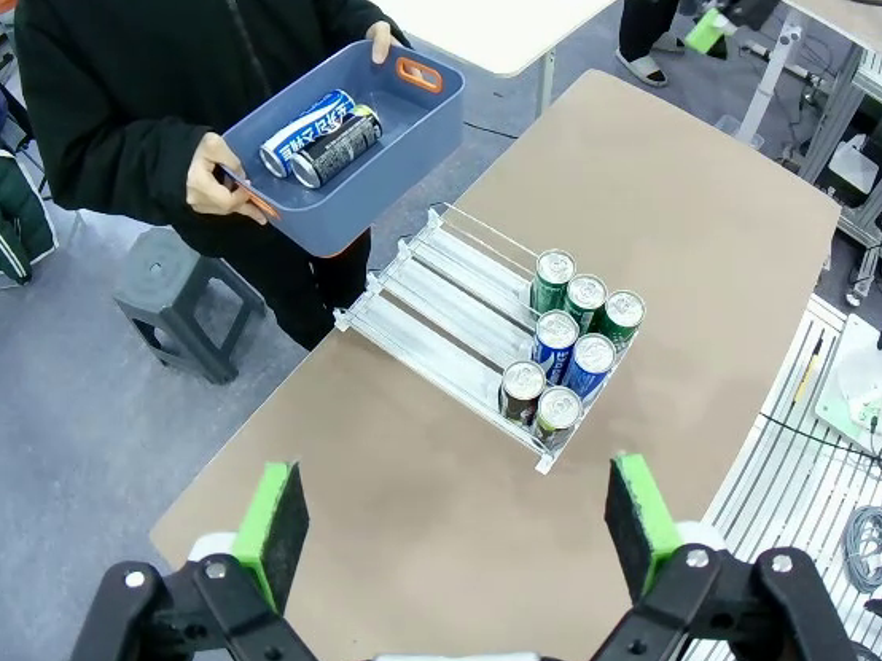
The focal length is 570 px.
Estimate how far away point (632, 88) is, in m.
1.096
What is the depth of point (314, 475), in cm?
74.5
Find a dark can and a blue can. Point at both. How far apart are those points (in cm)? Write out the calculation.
Dark can: at (333, 152), depth ≈ 66.5 cm
Blue can: at (591, 365), depth ≈ 66.1 cm
Difference in the image plane ≈ 39.9 cm
Depth difference = 66.5 − 66.1 = 0.4 cm
Distance = √(difference in the image plane² + depth difference²) = √(39.9² + 0.4²) = 39.9 cm
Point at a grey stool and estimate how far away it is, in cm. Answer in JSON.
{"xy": [163, 282], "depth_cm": 146.0}
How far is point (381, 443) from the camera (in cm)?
76.6
